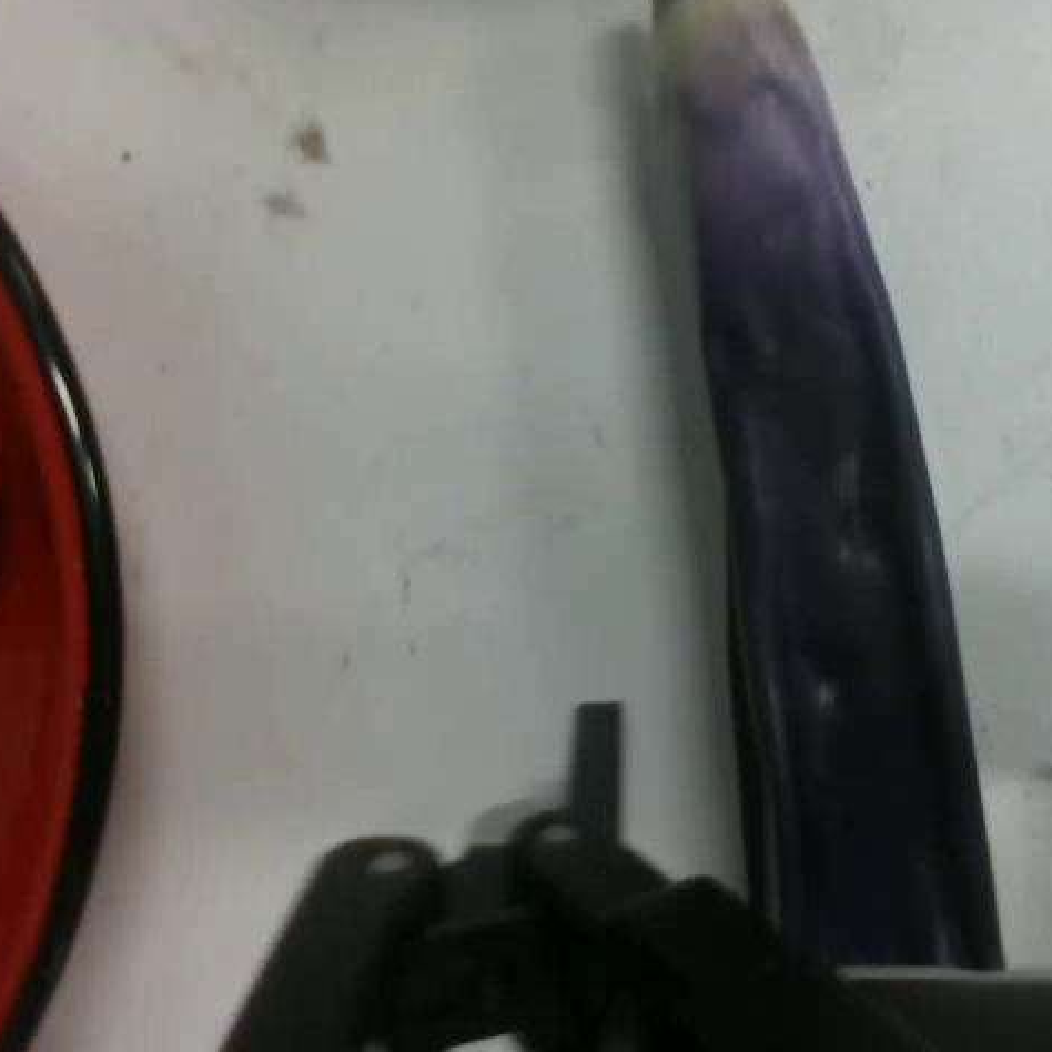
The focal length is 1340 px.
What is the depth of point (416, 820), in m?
0.231
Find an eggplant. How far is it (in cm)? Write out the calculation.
Location: (820, 498)
Endpoints: (727, 491), (923, 465)
Size in the image = √((923 - 727)² + (491 - 465)²) = 198 px
Actual size ≈ 3.1 cm
Distance = focal length · actual size / size in the image = 1340 · 3.1 / 198 = 21.0 cm
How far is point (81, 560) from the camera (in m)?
0.201
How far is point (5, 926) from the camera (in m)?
0.226
